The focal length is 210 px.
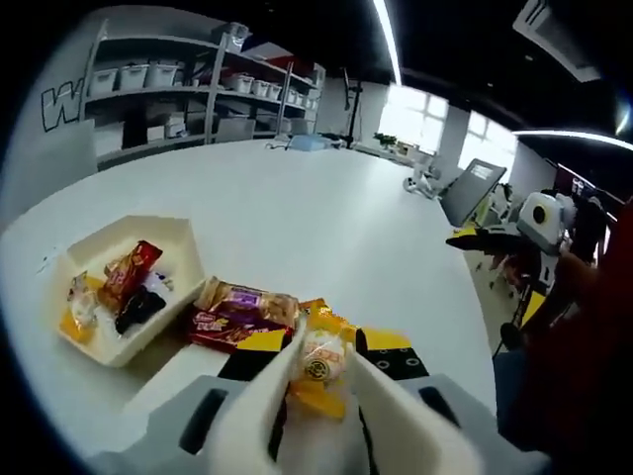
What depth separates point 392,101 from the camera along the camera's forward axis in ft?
13.962

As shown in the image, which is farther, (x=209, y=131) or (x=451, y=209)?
(x=209, y=131)

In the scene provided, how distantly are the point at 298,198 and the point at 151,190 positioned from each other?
34.6 centimetres

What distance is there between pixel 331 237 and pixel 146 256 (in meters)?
0.247

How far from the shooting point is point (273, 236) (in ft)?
0.943

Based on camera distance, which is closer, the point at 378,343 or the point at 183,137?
the point at 378,343

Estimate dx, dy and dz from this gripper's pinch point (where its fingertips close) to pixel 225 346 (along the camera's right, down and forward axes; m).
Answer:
(-0.068, 0.029, 0.002)

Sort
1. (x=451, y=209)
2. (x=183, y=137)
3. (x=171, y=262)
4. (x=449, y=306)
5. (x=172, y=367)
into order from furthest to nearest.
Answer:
(x=183, y=137)
(x=451, y=209)
(x=449, y=306)
(x=171, y=262)
(x=172, y=367)

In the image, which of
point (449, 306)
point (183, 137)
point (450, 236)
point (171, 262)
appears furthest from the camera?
point (183, 137)

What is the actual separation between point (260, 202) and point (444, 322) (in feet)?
1.158

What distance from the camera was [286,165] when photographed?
0.687 meters

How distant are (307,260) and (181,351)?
6.88 inches

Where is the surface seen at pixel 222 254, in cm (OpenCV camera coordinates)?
(-11.9, 2.0, 23.0)

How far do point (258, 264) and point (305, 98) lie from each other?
13.468 ft

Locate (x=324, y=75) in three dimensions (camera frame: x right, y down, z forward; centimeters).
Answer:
(8.7, -406.0, 408.1)

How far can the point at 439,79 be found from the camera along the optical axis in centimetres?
309.3

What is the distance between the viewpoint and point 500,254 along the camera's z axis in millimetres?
232

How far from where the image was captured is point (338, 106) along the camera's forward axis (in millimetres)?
4455

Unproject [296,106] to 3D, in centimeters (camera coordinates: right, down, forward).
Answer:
(-44.9, -234.4, 318.2)

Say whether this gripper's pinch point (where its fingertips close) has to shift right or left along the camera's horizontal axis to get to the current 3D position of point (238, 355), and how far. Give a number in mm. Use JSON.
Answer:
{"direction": "left", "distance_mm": 34}

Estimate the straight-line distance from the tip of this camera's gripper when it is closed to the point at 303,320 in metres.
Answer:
0.052

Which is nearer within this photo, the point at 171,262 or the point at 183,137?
the point at 171,262

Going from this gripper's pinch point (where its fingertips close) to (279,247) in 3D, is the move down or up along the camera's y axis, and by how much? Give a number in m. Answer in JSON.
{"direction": "up", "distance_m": 0.038}

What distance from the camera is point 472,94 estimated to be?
9.718ft

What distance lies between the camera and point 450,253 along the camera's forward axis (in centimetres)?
34.0

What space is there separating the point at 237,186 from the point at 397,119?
532.8cm

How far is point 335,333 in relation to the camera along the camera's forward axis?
0.412ft
